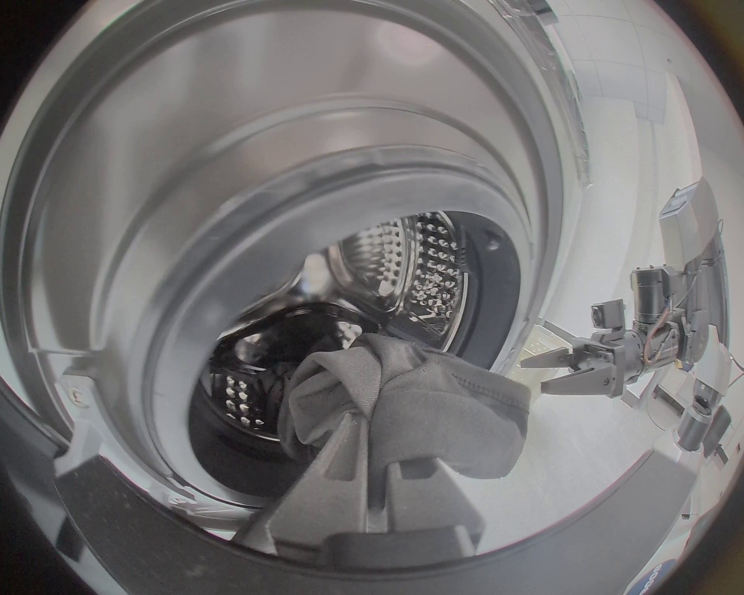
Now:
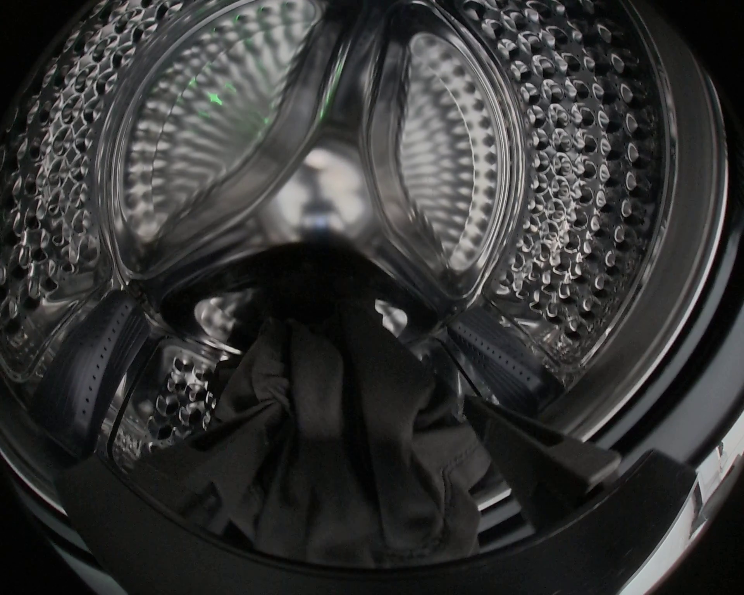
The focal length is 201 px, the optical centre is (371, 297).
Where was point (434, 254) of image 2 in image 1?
[368, 292]
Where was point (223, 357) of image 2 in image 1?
[256, 374]
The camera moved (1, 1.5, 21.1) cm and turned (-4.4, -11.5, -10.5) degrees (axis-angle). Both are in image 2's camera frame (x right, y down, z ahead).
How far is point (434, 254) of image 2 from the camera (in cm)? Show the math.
Match in image 1: (368, 292)
Lens distortion: small
Corrected for the turn = (368, 292) rotated by (4.4, 11.5, 10.5) degrees = (411, 280)
Shift in y = 280 − 254 = 26 px
Pixels from centre = 280 − 297 = -17 px
Depth = (focal length × move down − pixels from centre × move ahead) ÷ shift = (201 × 1.5 − (-17) × 21.1) ÷ 26 = (301.5 − (-358.7)) ÷ 26 = 660.2 ÷ 26 = 25.4 cm
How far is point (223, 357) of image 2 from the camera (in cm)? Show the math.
Match in image 1: (256, 374)
Lens distortion: too large to triangulate
Depth by eye ≈ 22.9 cm
